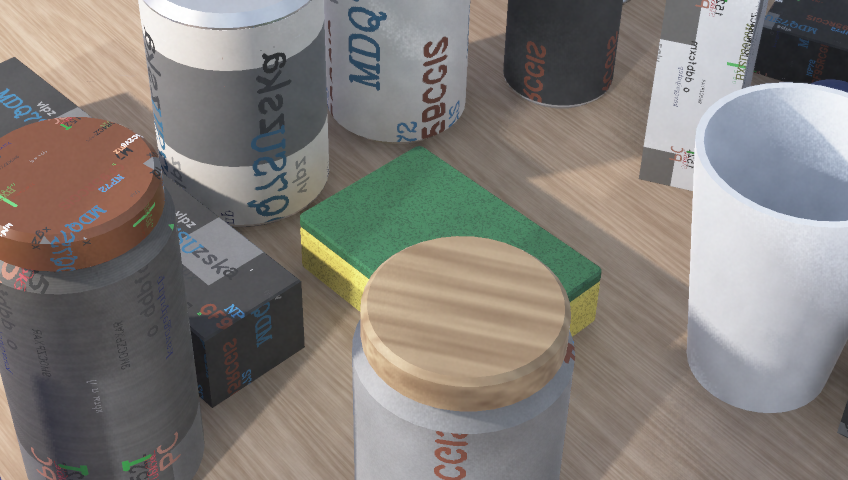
> Which of these two is further from the camera: the jar at pixel <94, 307>, the point at <749, 460>?
The point at <749, 460> is further.
> Is the cup at pixel <765, 257> more than 240 millimeters from where the picture was taken?
yes
> How far is the point at <749, 460> located from the jar at pixel <94, 307> (mm)?
I'd say 251 millimeters.
> The point at <155, 65> — depth (mm)?
Approximately 593 millimeters.
> How long would a straight line from the cup at pixel <765, 257> to the point at <176, 46> be (mm)?
238 millimeters
